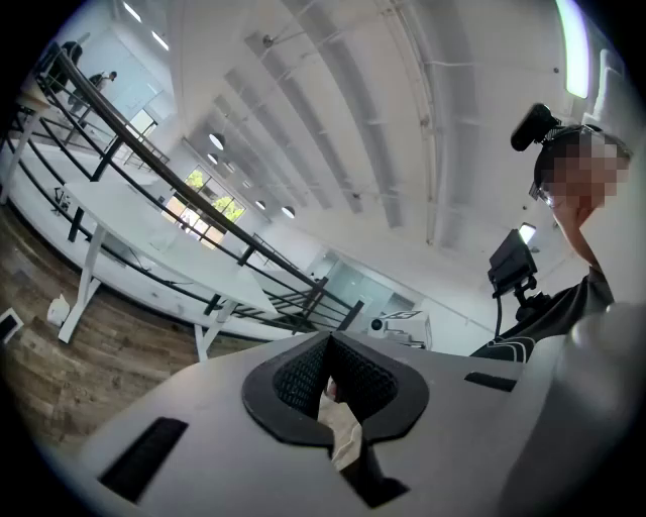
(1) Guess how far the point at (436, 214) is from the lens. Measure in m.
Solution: Approximately 2.93 m
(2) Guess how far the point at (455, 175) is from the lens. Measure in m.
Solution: Approximately 2.09 m
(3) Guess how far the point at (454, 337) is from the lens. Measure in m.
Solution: Approximately 3.04 m
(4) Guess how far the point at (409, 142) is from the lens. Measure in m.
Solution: Approximately 2.33 m
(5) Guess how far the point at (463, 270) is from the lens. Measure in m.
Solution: Approximately 3.30 m
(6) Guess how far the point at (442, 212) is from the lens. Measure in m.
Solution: Approximately 2.77 m
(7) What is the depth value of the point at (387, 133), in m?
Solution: Approximately 2.47 m
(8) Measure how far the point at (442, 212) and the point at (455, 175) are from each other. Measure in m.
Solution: Approximately 0.87 m
